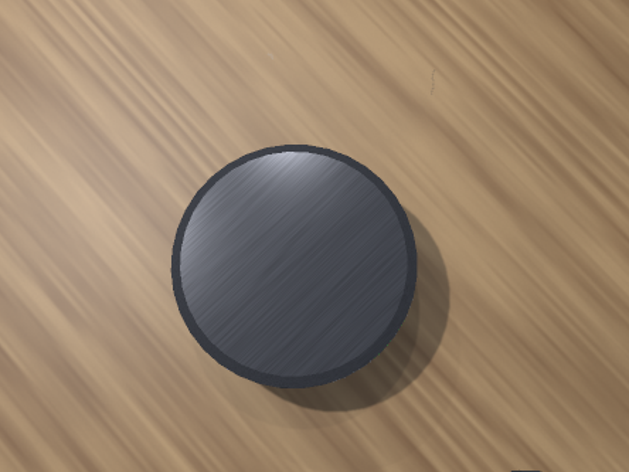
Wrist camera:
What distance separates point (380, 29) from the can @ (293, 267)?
~11.5 centimeters.
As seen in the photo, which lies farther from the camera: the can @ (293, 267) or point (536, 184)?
Point (536, 184).
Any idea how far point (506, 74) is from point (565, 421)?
~14.0 centimeters.
